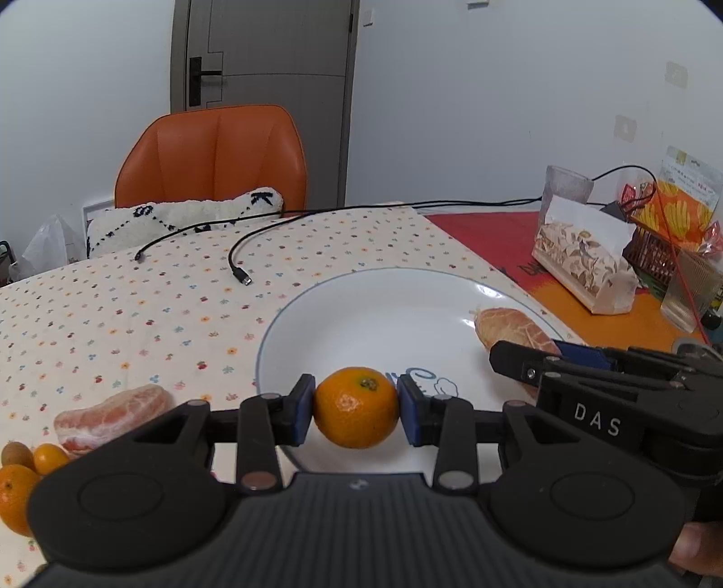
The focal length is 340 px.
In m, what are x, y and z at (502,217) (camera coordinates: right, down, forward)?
(0.254, -0.150, 0.542)

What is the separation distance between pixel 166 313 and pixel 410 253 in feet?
0.89

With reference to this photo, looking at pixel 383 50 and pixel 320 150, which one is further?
pixel 320 150

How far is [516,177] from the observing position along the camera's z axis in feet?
2.69

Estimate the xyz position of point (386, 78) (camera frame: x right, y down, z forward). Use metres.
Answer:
(0.120, -0.949, 1.197)

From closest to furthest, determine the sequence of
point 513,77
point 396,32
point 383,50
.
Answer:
point 513,77 → point 396,32 → point 383,50

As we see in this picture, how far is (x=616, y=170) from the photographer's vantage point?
1.756 feet

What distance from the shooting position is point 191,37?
3.191 ft

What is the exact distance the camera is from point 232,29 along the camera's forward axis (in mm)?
1034

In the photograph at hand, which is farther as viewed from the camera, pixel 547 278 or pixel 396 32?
pixel 396 32

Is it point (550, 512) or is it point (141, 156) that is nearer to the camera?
point (550, 512)

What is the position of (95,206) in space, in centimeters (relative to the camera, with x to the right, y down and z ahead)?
(-121.8, -44.1, 115.5)

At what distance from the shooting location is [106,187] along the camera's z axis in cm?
115.7

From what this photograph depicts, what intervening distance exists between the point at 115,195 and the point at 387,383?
0.79m

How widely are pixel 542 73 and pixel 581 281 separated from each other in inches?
26.71

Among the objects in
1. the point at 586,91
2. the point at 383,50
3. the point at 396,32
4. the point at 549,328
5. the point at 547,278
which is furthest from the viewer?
the point at 383,50

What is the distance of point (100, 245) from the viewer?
55.4 centimetres

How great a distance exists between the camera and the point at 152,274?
1.025ft

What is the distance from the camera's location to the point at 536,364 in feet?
0.47

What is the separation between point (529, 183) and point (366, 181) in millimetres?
897

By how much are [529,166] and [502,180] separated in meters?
0.11

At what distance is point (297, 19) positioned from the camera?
112.9 cm

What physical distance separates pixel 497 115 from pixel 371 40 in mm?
846
